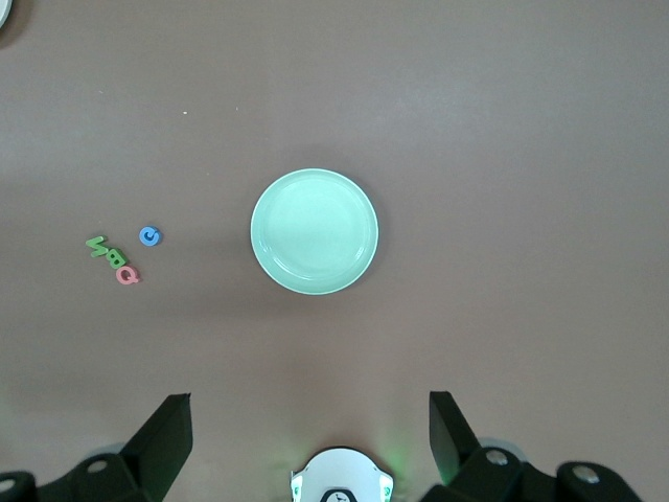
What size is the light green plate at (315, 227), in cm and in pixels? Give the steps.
Real size: about 19.9 cm
Opposite edges: (314, 168), (314, 294)
Size in pixels = 294 - 168 = 126 px
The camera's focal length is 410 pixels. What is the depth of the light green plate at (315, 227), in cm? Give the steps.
Depth = focal length * real size / size in pixels = 410 * 19.9 / 126 = 64.8 cm
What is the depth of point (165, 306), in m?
0.692
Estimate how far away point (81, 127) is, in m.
0.634
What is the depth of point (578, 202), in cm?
62.8
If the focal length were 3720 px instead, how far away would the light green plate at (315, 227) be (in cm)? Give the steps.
Depth = focal length * real size / size in pixels = 3720 * 19.9 / 126 = 587.5 cm
